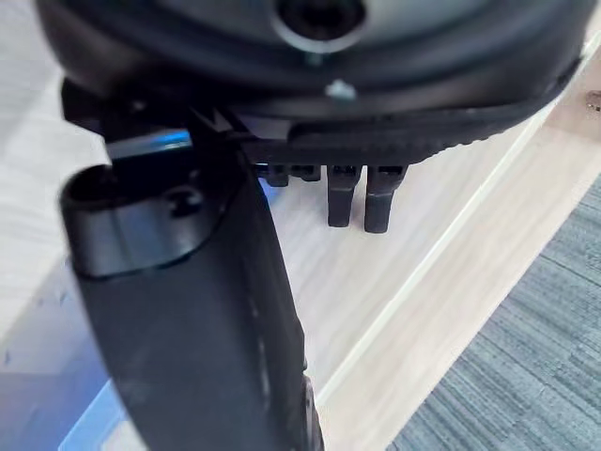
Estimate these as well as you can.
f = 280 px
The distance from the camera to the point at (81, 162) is 34.2 cm.
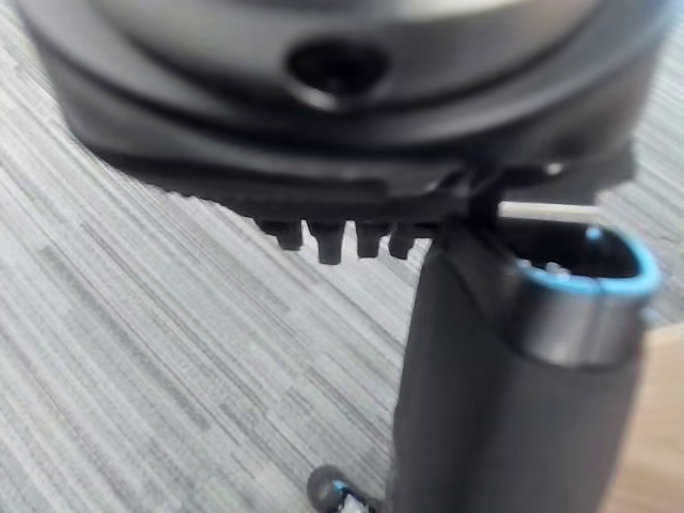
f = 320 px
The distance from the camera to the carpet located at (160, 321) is 54.2 cm.
